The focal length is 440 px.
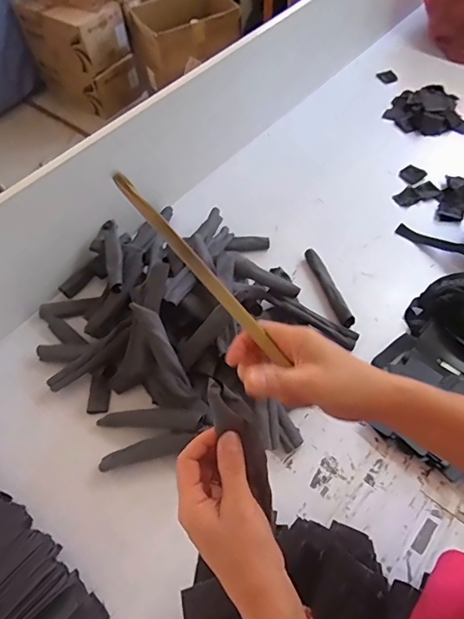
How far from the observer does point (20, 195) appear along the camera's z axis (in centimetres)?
84.9

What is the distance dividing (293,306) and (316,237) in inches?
8.25

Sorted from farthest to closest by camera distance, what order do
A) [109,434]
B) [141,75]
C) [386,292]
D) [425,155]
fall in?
1. [141,75]
2. [425,155]
3. [386,292]
4. [109,434]

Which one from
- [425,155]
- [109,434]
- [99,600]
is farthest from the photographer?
[425,155]

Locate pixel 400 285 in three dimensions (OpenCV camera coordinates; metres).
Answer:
(0.343, -0.049, 0.900)

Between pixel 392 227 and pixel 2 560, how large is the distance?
36.88 inches

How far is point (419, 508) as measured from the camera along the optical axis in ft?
2.155

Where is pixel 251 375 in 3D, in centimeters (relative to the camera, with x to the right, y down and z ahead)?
(1.5, 5.2, 34.7)

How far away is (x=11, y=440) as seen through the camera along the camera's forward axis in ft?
2.452

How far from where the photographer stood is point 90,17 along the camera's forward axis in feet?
7.424

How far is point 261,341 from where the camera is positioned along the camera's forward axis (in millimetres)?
398

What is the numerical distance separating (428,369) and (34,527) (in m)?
0.683

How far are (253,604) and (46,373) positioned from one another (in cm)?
61.8

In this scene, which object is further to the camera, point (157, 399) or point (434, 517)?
point (157, 399)

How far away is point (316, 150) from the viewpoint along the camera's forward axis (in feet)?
3.621

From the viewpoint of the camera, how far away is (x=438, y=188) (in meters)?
1.065

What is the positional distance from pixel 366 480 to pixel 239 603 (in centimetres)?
41.1

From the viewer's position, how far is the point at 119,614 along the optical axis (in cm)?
59.7

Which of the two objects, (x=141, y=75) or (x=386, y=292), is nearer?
(x=386, y=292)

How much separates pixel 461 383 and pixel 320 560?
1.314 ft

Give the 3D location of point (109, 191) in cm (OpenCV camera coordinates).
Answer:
(-25.7, -24.6, 92.4)

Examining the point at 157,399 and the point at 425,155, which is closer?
the point at 157,399

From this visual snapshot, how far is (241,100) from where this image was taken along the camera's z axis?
3.737 ft
